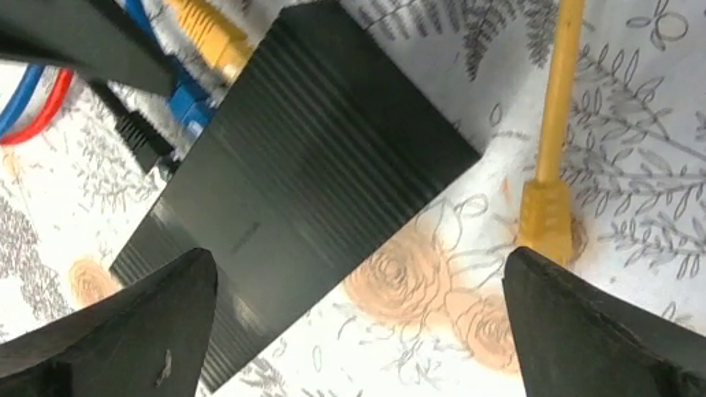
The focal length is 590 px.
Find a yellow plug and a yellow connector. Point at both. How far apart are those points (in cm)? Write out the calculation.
Yellow plug: at (543, 221), depth ≈ 16.1 cm
Yellow connector: at (218, 37), depth ≈ 18.7 cm
Gap across the image ≈ 11.0 cm
Depth gap = 18.7 - 16.1 = 2.6 cm
Total distance = √(gap across the image² + depth gap²) = √(11.0² + 2.6²) = 11.3 cm
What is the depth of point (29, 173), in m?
0.289
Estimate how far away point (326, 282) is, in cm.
18.3
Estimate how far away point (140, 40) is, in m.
0.145
